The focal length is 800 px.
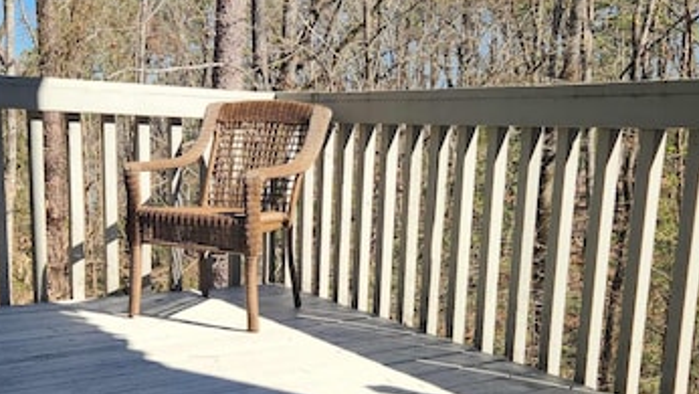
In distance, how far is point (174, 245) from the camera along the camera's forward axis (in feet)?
9.36

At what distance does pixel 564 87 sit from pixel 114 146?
6.10 feet

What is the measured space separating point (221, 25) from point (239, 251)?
414 cm

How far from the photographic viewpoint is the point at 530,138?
8.32 feet

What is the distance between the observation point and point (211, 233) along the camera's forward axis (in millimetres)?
2828

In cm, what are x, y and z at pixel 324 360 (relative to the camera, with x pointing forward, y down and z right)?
(255, 53, -8)

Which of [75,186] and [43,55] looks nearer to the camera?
[75,186]

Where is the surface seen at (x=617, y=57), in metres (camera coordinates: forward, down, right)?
(8.23, -1.39, 2.70)

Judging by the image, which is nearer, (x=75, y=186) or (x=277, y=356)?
(x=277, y=356)

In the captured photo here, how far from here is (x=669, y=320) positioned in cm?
212

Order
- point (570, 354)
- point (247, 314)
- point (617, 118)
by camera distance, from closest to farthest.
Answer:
point (617, 118) → point (247, 314) → point (570, 354)

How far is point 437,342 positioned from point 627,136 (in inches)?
179

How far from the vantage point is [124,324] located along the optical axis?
9.67ft

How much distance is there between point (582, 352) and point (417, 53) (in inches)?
286

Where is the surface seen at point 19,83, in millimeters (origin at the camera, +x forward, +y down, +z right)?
(2989, -415, -1221)

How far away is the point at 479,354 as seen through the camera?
2.70m

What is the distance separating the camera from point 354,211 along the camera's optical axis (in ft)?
12.3

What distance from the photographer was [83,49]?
936cm

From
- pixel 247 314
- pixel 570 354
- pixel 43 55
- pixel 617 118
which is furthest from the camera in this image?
pixel 43 55

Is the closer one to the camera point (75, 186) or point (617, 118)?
point (617, 118)

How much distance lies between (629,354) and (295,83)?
21.5 ft

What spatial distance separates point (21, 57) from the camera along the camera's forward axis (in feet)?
32.2

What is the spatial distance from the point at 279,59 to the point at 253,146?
192 inches
